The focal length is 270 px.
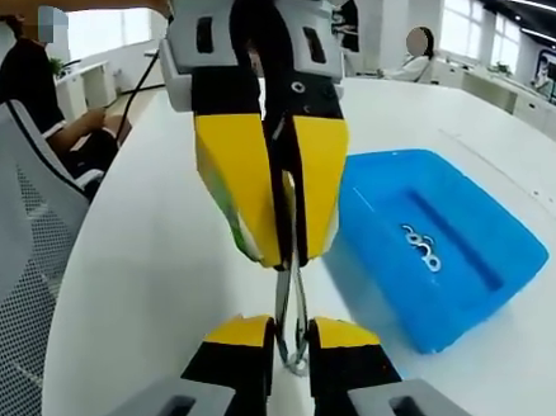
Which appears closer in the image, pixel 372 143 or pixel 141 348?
pixel 141 348

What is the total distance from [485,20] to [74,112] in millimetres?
7235

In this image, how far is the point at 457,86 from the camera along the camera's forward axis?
2.296 metres

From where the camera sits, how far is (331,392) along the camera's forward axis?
5.8cm

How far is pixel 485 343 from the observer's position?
128 mm

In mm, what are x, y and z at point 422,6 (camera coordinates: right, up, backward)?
(2107, 3007, -2732)

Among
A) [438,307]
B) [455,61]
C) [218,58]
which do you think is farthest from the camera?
[455,61]

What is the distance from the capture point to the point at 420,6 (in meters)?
2.733

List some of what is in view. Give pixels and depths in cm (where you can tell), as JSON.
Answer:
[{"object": "tweezers", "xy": [282, 298]}, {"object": "container", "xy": [483, 293], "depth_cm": 15.9}]

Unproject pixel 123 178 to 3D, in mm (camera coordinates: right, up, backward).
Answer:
(-196, 36, -299)

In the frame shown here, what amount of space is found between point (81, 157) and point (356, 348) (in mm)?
885

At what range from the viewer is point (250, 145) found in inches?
3.14

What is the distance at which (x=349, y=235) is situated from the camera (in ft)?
0.697

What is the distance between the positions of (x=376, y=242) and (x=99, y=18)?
4956 mm

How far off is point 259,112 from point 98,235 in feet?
0.734

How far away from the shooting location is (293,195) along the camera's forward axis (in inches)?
3.37

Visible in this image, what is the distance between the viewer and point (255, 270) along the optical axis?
0.637 ft

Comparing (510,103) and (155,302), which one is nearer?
(155,302)
